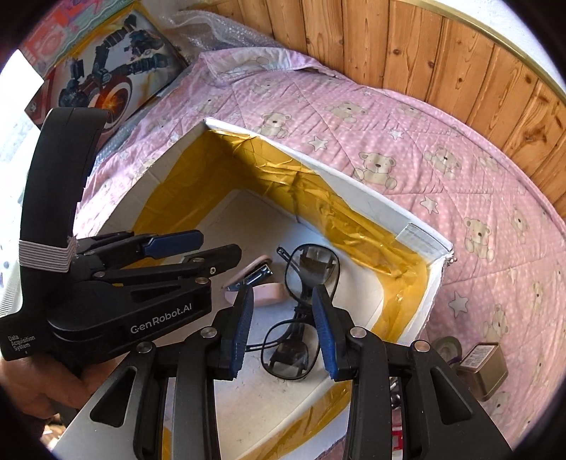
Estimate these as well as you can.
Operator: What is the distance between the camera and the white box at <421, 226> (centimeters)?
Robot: 10.4 centimeters
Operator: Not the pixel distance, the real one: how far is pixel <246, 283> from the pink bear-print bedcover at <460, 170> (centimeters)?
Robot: 34.7 centimeters
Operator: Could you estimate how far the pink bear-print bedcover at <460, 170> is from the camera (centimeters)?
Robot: 24.1 centimeters
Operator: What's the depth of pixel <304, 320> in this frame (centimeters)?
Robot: 19.9 centimeters
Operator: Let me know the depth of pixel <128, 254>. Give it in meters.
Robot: 0.139 meters
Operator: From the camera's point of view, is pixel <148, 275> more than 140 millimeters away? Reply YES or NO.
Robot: NO
